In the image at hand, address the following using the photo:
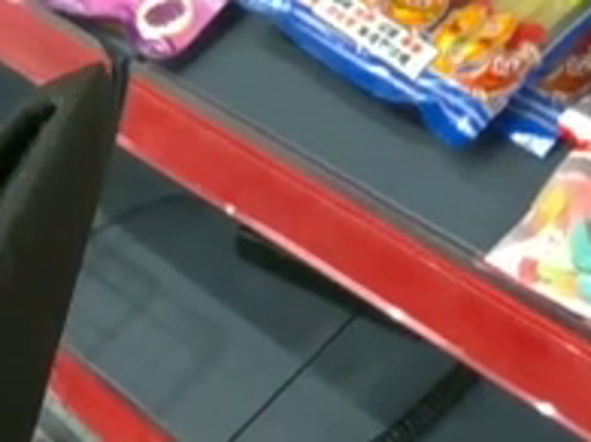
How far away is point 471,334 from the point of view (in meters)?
0.45

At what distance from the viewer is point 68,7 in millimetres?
587

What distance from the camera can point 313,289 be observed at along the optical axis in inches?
37.92

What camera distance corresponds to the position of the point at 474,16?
19.53 inches

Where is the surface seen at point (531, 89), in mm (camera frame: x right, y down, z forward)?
(119, -65, 487)

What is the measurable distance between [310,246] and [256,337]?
0.45m

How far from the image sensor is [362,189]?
1.584 ft

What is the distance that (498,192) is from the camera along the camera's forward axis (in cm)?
46.6

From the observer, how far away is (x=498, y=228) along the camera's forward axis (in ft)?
1.49

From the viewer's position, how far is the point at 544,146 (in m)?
0.47

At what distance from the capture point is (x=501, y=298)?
0.43m

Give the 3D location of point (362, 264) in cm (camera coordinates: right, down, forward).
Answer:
(3.5, 2.0, 48.2)

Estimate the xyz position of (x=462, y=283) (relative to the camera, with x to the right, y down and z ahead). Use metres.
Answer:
(0.075, 0.027, 0.441)

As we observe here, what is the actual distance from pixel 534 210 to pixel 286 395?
0.50 m

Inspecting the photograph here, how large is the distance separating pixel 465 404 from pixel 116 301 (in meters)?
0.34
